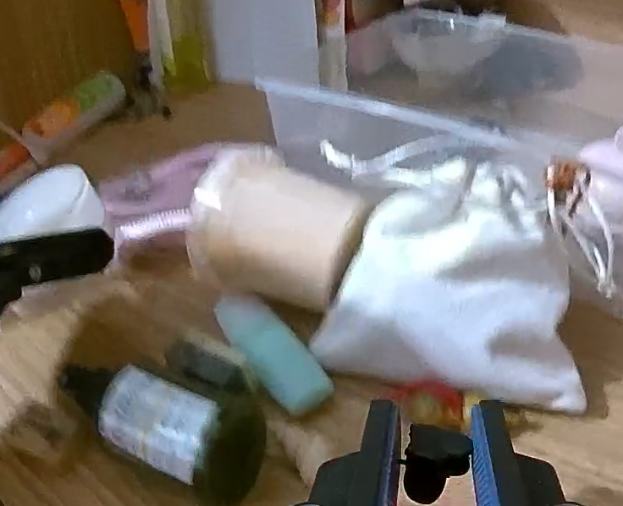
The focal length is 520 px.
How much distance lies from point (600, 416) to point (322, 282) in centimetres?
12.3

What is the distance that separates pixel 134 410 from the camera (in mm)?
163

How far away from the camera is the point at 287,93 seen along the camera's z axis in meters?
0.26

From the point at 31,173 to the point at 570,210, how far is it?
40.7 cm

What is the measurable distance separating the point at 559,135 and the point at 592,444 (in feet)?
0.78

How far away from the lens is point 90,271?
0.20 m

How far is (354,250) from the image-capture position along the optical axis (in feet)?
0.68

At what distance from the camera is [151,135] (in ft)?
1.38

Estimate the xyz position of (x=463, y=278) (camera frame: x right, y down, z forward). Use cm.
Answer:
(5.0, 0.8, 16.9)

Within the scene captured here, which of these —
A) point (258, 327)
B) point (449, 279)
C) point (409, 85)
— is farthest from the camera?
point (409, 85)

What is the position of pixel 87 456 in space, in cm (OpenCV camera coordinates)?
(-10.0, 8.2, 19.8)

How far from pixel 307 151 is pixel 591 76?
0.19m

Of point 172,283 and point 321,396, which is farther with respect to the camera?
point 172,283

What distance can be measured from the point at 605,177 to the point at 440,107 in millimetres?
228

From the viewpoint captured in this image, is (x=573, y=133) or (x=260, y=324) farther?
(x=573, y=133)

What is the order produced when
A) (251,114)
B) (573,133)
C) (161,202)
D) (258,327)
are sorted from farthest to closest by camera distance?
(251,114) > (573,133) > (161,202) > (258,327)

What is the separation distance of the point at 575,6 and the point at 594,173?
0.29 metres

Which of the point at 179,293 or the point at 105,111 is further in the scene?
the point at 105,111

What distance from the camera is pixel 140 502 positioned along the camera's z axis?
17.9 centimetres

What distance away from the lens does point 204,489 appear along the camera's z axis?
0.15 m

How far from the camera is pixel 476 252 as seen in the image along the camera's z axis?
6.59 inches

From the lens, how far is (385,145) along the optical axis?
0.24 m

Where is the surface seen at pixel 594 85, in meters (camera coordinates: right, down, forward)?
(0.176, -0.112, 0.289)
